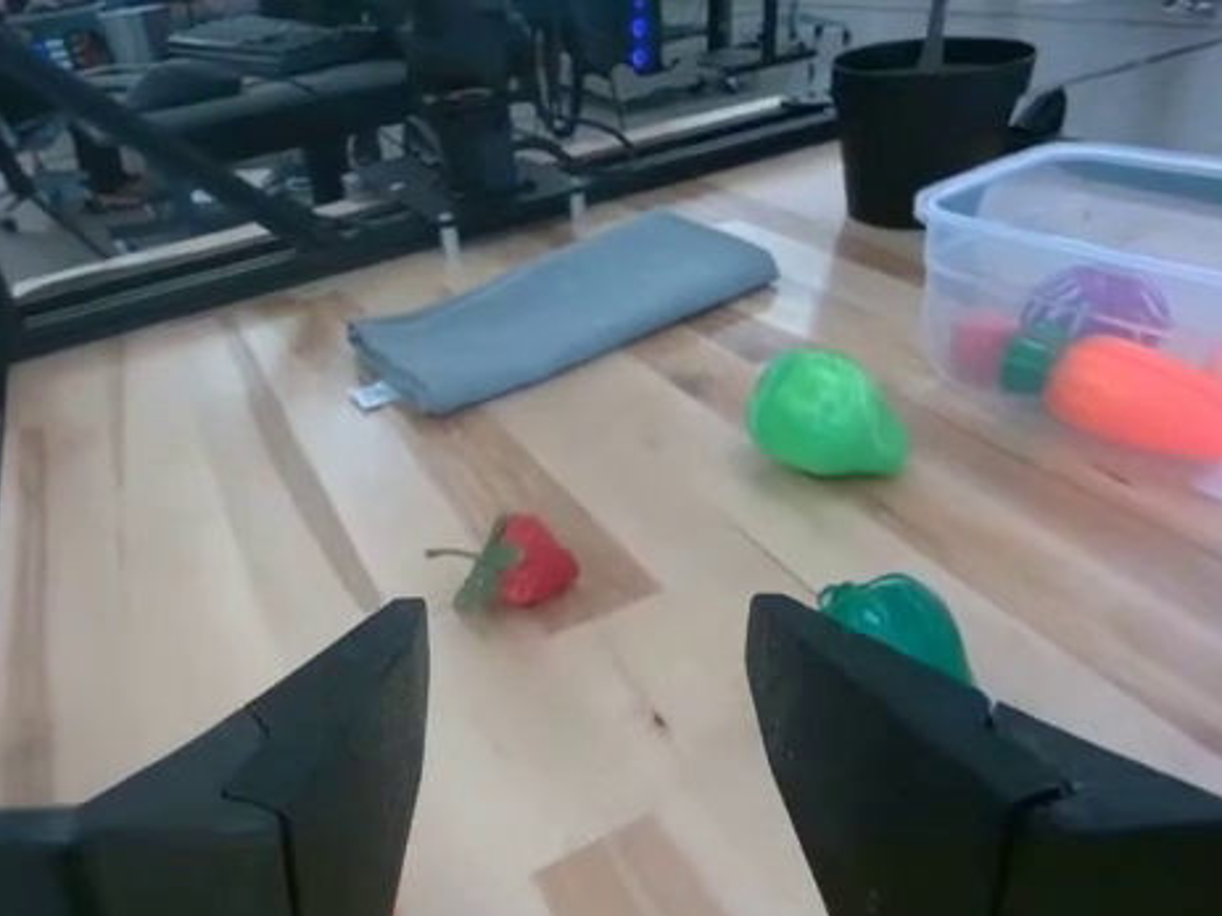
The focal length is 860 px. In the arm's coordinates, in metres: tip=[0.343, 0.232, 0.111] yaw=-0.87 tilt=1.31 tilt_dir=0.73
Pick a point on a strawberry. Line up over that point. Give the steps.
Strawberry: at (513, 566)
Spot straight below the gripper: below the picture
Offset right in the picture ≈ -0.021 m
Offset up in the picture ≈ 0.144 m
Picture right, in the arm's axes = (cos(yaw), sin(yaw)) = (cos(-0.87), sin(-0.87)) = (0.645, -0.764)
Picture up, in the arm's axes = (-sin(yaw), cos(yaw)) = (0.764, 0.645)
Move = offset right × picture right + offset up × picture up = -0.021 × (0.645, -0.764) + 0.144 × (0.764, 0.645) = (0.096, 0.109) m
Goal = tip + move = (0.343, 0.232) + (0.096, 0.109) = (0.439, 0.341) m
Distance to move = √(0.096² + 0.109²) = 0.145 m
Lined up before the move (within 0.02 m)? 0.145 ≥ 0.02, so no
